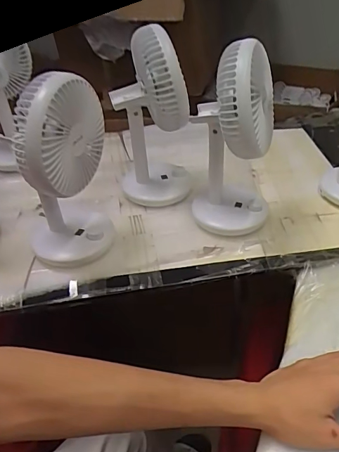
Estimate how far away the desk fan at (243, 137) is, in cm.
55.5
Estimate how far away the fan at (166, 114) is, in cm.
59.4
